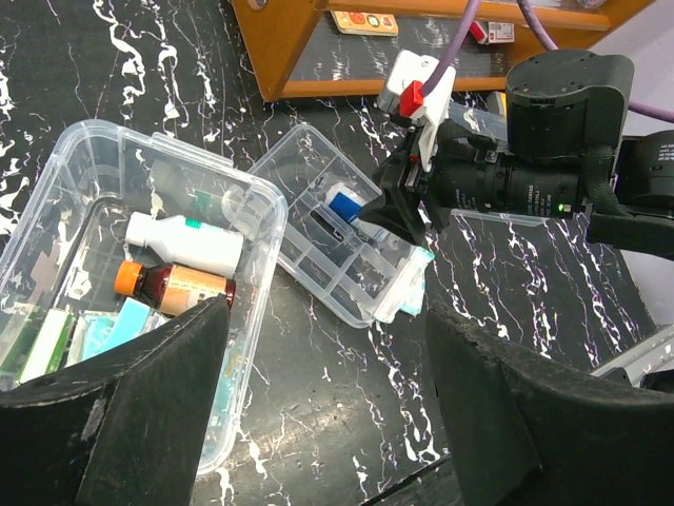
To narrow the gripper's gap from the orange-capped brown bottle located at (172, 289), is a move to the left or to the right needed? Left.
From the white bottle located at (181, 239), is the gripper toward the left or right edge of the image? Right.
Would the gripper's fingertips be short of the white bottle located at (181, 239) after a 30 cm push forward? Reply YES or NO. NO.
